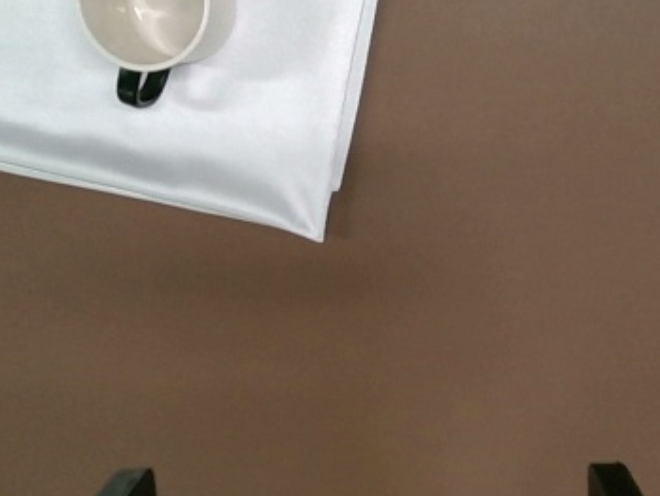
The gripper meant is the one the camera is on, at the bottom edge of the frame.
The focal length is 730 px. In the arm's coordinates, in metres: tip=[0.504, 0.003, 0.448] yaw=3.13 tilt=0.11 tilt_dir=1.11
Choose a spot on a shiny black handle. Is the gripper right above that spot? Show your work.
Shiny black handle: at (140, 88)
Spot straight below the gripper: (430, 167)
Gap right in the image ≈ -0.212 m
Gap up in the image ≈ 0.070 m
Image right, in the arm's axes = (cos(yaw), sin(yaw)) = (cos(3.13), sin(3.13)) = (-1.000, 0.012)
Image up, in the arm's axes = (-sin(yaw), cos(yaw)) = (-0.012, -1.000)
Move = gap right × image right + gap up × image up = -0.212 × (-1.000, 0.012) + 0.070 × (-0.012, -1.000) = (0.211, -0.073) m
New position = tip + move = (0.504, 0.003) + (0.211, -0.073) = (0.715, -0.070) m
Distance to move = √(0.211² + (-0.073)²) = 0.223 m
Lined up (within 0.02 m)? 0.223 ≥ 0.02, so no
